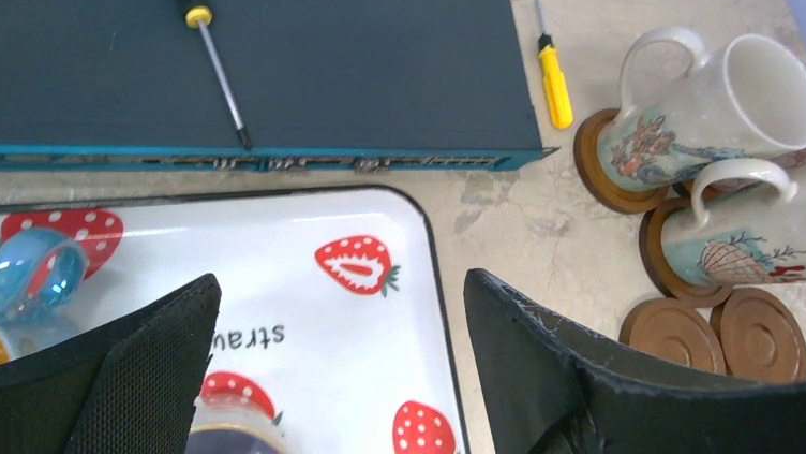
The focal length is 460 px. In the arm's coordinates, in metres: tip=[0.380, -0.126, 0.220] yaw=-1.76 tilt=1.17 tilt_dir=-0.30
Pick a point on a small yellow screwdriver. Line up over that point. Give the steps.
Small yellow screwdriver: pixel (553, 77)
Where the gripper would land: (282, 321)
Offset right in the picture ≈ 0.246 m
Offset up in the picture ≈ 0.236 m
Picture right, in the arm's axes = (cos(yaw), sin(yaw)) = (cos(-1.76), sin(-1.76)) = (-0.188, -0.982)
Picture up, in the arm's axes = (-sin(yaw), cos(yaw)) = (0.982, -0.188)
Move = offset right * picture right + offset up * picture up = 0.246 * (-0.188, -0.982) + 0.236 * (0.982, -0.188) = (0.186, -0.286) m
Target = tip + move = (0.380, -0.126) + (0.186, -0.286) = (0.566, -0.412) m
Length of the move = sqrt(0.186^2 + (-0.286)^2) = 0.341 m
Lined up before the move (within 0.02 m)? 0.341 >= 0.02, so no
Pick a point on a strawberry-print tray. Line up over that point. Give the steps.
Strawberry-print tray: pixel (332, 346)
Where the gripper would land: (282, 321)
Offset right in the picture ≈ 0.037 m
Offset up in the picture ≈ -0.016 m
Picture right, in the arm's axes = (cos(yaw), sin(yaw)) = (cos(-1.76), sin(-1.76)) = (-0.188, -0.982)
Picture up, in the arm's axes = (-sin(yaw), cos(yaw)) = (0.982, -0.188)
Move = offset right * picture right + offset up * picture up = 0.037 * (-0.188, -0.982) + (-0.016) * (0.982, -0.188) = (-0.023, -0.033) m
Target = tip + move = (0.380, -0.126) + (-0.023, -0.033) = (0.357, -0.159) m
Length of the move = sqrt((-0.023)^2 + (-0.033)^2) = 0.040 m
Lined up before the move (within 0.02 m)? 0.040 >= 0.02, so no
